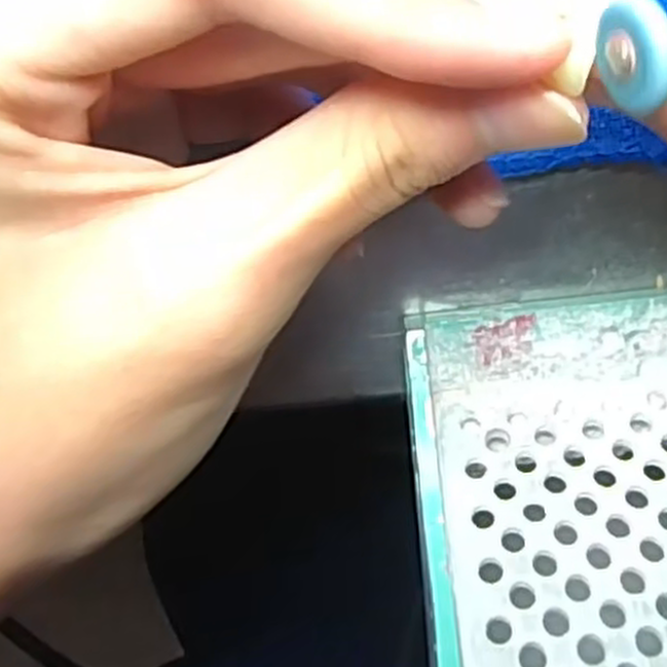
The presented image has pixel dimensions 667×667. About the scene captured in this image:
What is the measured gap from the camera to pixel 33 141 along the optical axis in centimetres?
10.6

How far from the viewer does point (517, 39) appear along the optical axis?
9.6 cm

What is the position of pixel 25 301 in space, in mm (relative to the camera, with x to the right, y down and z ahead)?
(-40, -5, 118)

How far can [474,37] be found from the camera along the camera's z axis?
9.5cm

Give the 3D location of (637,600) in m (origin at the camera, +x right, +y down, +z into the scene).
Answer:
(0.054, 0.046, 0.149)

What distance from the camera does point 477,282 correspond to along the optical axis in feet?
0.59

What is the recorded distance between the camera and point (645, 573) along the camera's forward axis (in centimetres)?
15.1

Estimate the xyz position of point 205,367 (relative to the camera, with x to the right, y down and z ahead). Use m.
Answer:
(-0.017, 0.004, 0.121)

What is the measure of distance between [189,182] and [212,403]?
0.03 meters

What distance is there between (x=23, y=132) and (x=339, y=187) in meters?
0.04

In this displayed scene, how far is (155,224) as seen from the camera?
0.12 m

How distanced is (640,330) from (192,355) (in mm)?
98

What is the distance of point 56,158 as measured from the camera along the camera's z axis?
0.357 feet

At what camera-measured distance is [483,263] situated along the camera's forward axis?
0.588ft

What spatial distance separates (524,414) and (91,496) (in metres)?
0.09

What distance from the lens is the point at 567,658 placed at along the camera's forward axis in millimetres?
146
